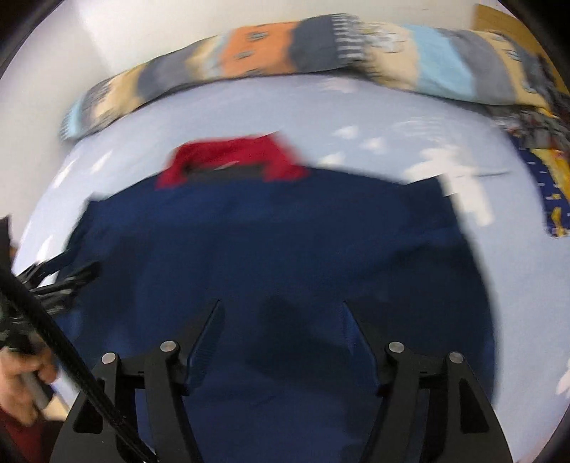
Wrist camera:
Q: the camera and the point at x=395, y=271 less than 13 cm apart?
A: No
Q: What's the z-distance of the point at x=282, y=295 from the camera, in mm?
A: 205 mm
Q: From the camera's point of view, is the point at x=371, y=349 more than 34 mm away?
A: Yes
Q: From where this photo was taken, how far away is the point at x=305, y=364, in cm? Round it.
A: 17 cm
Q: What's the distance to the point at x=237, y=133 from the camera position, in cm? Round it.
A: 34 cm
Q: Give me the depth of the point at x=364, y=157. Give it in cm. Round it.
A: 28 cm
